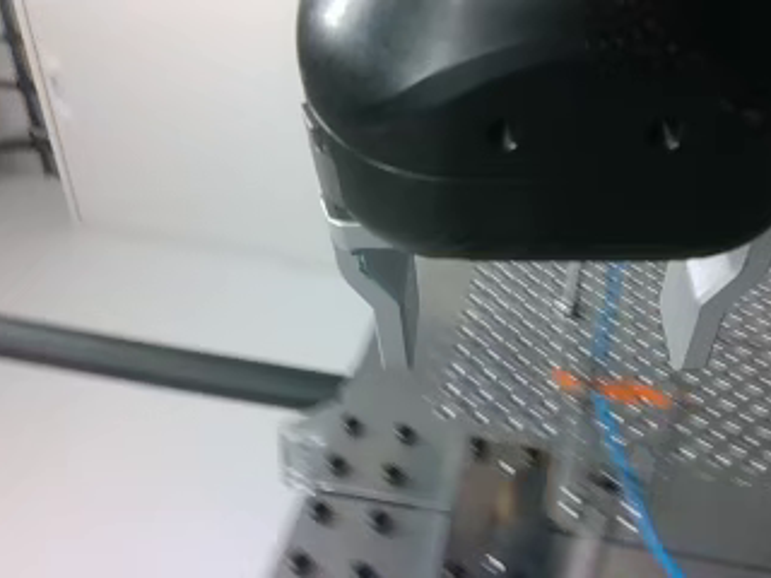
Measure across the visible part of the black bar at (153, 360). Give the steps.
Physical span ~ 2.7 cm
Edge pixels: (149, 384), (156, 344)
Span in pixels = sqrt((156 - 149)**2 + (384 - 344)**2) = 41 px
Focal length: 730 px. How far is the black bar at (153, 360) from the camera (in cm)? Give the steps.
Depth = focal length * physical span / span in pixels = 730 * 2.7 / 41 = 48.1 cm
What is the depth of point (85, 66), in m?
1.519
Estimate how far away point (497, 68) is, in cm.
7.2
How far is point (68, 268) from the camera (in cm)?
164.1
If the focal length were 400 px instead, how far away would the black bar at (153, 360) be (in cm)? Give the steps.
Depth = focal length * physical span / span in pixels = 400 * 2.7 / 41 = 26.3 cm
